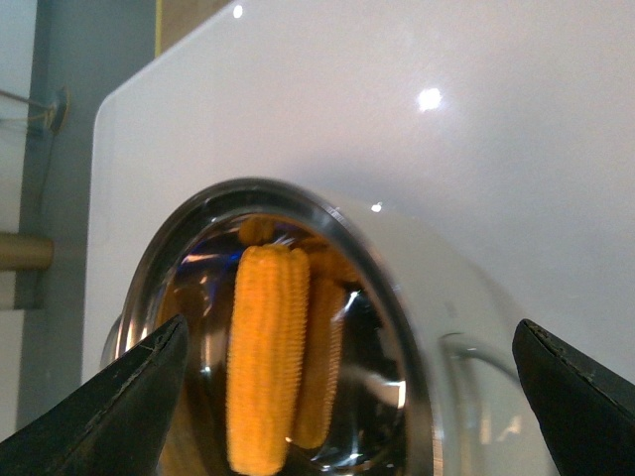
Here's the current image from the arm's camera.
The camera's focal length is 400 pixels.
How far from point 524,240 is point 334,130? Use cm.
~18.8 centimeters
how far between the corn at 266,347 and point 557,94
Use cm.
~25.4 centimeters
